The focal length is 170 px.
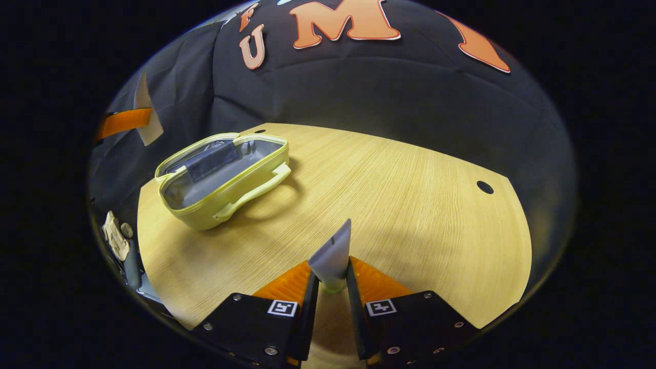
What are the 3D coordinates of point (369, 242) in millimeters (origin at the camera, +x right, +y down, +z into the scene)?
(52, 79, 206)

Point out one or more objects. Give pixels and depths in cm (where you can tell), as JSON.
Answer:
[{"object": "wooden table", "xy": [420, 205], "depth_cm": 24.6}, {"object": "suitcase", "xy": [225, 180]}]

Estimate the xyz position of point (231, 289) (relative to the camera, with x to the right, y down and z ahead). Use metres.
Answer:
(-0.135, 0.152, 0.154)

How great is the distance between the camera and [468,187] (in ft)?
0.88

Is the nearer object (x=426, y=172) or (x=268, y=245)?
(x=268, y=245)

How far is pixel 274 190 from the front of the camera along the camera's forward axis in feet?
1.02

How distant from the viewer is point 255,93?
1.997 ft

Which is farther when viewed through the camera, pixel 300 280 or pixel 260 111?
pixel 260 111

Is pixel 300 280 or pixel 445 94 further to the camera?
pixel 445 94

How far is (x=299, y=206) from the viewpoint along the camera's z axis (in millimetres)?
274

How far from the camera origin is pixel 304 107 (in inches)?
21.72

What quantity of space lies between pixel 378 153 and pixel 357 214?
0.741ft

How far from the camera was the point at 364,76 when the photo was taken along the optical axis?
0.35 meters

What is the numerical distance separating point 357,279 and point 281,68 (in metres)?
0.72

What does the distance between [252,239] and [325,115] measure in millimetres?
508

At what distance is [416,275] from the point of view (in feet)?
0.53

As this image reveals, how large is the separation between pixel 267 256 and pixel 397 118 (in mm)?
475

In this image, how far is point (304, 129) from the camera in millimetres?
584
